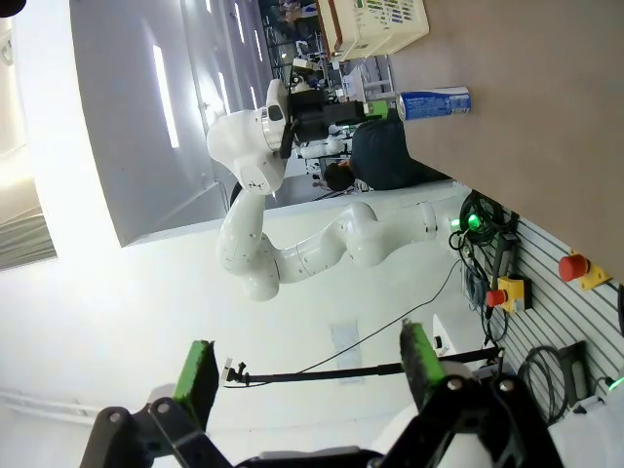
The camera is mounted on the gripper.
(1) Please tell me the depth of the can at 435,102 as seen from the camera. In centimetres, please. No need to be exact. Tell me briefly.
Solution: Measured from the camera, the can at 435,102 is 55 centimetres away.
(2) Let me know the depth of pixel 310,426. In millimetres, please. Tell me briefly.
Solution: In camera coordinates, pixel 310,426 has a depth of 2630 millimetres.
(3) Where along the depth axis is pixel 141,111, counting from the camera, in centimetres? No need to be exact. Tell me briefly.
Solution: The distance from the camera to pixel 141,111 is 264 centimetres.
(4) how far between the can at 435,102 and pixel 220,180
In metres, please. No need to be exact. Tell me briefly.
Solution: The vector from the can at 435,102 to pixel 220,180 has a length of 4.37 metres.
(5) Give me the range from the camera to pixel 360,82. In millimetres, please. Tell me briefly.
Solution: Looking through the camera, pixel 360,82 is about 4391 millimetres away.
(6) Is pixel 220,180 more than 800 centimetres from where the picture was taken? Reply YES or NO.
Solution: NO
